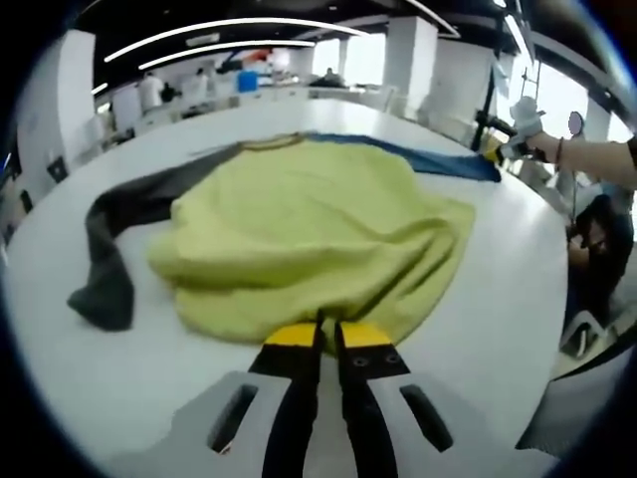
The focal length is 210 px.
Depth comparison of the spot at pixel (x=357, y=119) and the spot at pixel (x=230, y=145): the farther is the spot at pixel (x=357, y=119).
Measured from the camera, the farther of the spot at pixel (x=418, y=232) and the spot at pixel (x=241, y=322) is the spot at pixel (x=418, y=232).
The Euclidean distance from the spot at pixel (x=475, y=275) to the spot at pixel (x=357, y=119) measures 57.2 cm.
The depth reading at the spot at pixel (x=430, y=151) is 39.8 cm.
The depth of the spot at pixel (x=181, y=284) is 11.8 cm.
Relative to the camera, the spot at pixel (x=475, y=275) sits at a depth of 15.3 cm.
